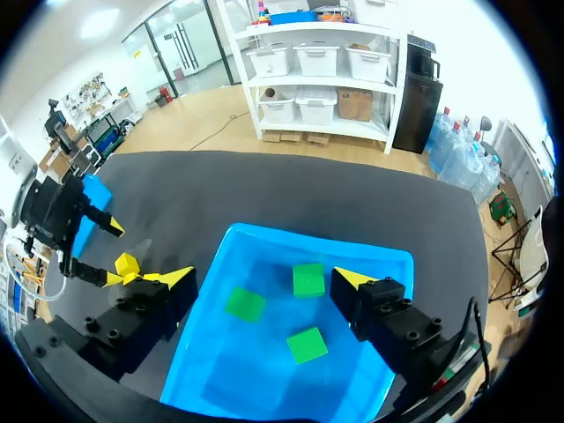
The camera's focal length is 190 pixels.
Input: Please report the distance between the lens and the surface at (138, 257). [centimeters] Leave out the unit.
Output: 25.5
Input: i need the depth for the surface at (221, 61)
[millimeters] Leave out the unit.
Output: 2511
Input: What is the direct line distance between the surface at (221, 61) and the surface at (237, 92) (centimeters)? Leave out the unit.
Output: 91.2
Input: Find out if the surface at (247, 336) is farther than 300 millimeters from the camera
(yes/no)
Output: No
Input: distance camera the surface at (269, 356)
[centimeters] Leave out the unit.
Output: 14.8
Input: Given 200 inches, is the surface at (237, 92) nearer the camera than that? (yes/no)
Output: Yes
